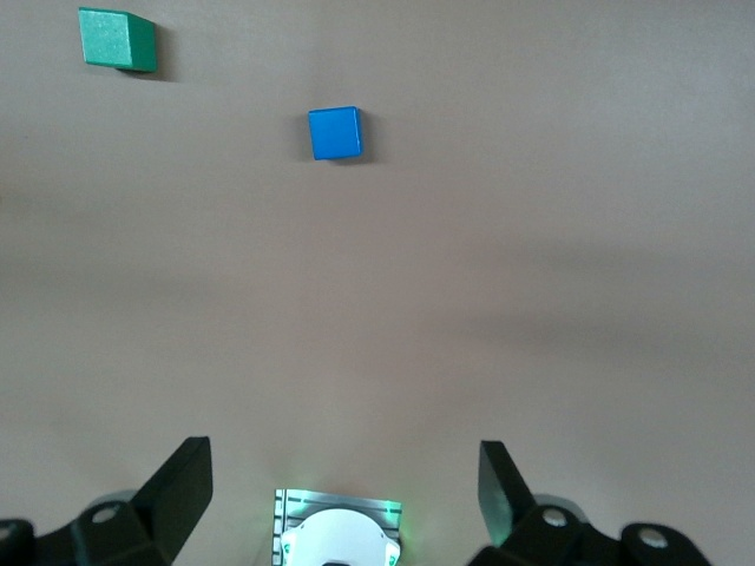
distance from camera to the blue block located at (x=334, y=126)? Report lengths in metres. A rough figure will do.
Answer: 0.47 metres
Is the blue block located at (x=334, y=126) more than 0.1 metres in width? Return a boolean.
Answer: False
